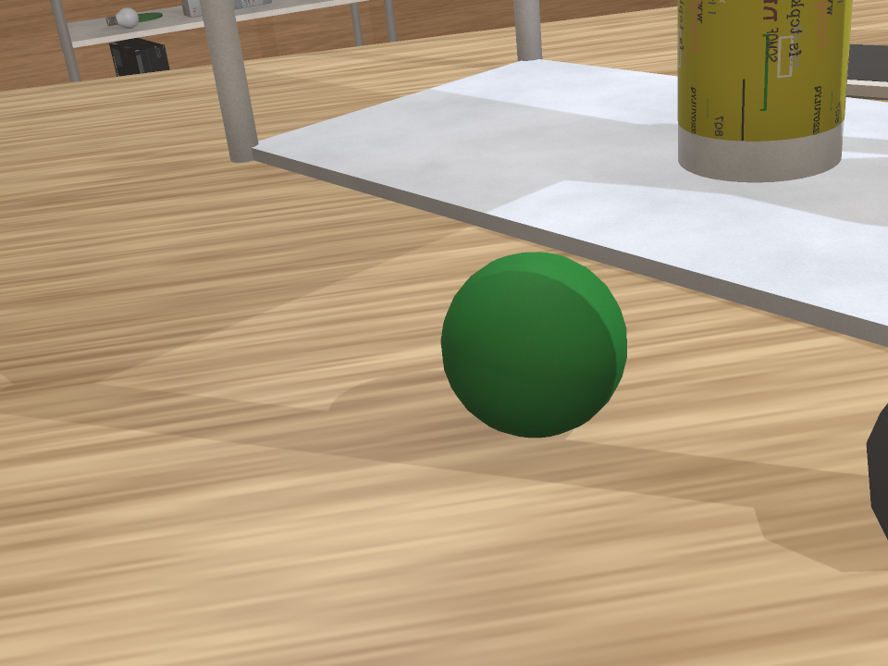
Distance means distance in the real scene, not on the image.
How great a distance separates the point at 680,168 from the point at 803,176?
0.147ft

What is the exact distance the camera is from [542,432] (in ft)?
0.767

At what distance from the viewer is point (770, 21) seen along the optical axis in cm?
34.5

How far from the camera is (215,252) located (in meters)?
0.379

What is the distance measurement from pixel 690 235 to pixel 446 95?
23.0cm

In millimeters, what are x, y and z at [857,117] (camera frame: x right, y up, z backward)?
(168, 87, -427)

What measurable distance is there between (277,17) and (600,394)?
9.642 feet

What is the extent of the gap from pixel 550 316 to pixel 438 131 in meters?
0.265

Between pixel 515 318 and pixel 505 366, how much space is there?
0.034 feet

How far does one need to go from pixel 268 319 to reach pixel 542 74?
0.933 ft

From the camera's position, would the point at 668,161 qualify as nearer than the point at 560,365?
No

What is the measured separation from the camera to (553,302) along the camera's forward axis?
0.733 ft

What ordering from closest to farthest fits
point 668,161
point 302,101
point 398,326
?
1. point 398,326
2. point 668,161
3. point 302,101

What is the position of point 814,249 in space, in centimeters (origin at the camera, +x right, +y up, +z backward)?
(11.1, 2.5, -31.3)

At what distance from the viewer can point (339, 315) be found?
1.047 feet

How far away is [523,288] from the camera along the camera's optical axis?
225 mm

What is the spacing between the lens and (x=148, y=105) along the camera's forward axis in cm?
60.5

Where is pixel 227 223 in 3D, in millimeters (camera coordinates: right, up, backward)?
(-84, 42, -406)

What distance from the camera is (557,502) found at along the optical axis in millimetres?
223

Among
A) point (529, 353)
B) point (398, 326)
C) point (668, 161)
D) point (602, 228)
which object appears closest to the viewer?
point (529, 353)

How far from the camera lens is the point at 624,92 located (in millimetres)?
500

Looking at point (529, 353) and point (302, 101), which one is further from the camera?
point (302, 101)

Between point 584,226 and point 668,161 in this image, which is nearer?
point 584,226
